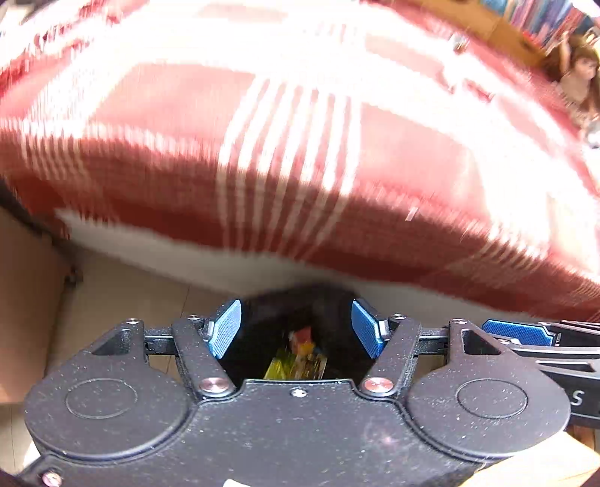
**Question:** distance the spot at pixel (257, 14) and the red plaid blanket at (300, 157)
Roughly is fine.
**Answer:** 0.22 meters

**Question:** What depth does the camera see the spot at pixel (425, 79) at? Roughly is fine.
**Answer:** 0.24 meters

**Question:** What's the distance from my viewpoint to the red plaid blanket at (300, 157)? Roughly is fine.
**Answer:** 0.17 meters

